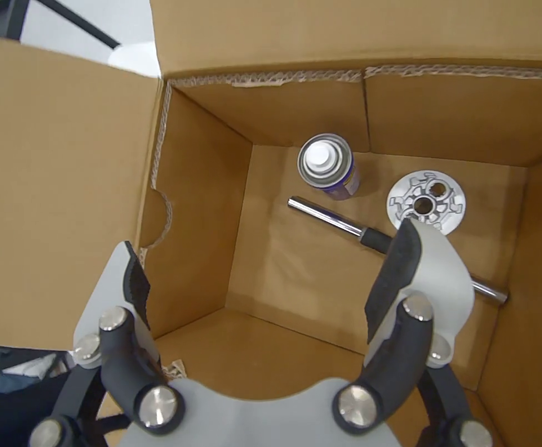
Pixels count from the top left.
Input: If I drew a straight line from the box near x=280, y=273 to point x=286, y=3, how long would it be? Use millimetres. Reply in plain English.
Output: Just about 264 millimeters.
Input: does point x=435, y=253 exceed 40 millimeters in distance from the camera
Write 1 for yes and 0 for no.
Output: 1
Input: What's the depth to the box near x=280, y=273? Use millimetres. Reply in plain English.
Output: The depth is 327 millimeters.
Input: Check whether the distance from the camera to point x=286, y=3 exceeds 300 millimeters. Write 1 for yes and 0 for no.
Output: 0
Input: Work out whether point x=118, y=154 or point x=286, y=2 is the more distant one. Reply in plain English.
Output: Point x=118, y=154 is farther.
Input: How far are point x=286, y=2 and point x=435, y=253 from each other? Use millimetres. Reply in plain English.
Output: I'd say 154 millimeters.
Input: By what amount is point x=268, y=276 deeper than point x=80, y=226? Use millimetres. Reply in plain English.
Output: Roughly 137 millimeters.
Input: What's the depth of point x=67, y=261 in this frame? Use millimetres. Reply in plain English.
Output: Looks like 195 millimeters.
